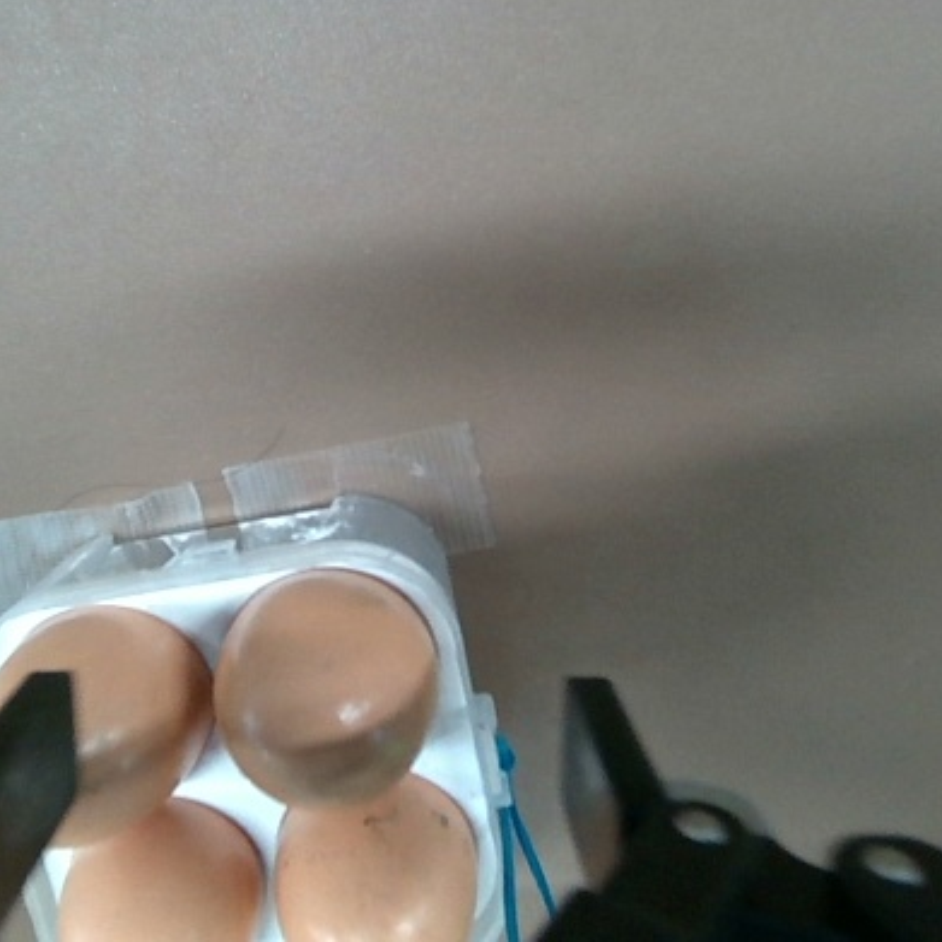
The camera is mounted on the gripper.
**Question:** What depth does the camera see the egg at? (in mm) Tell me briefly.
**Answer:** Close to 170mm.

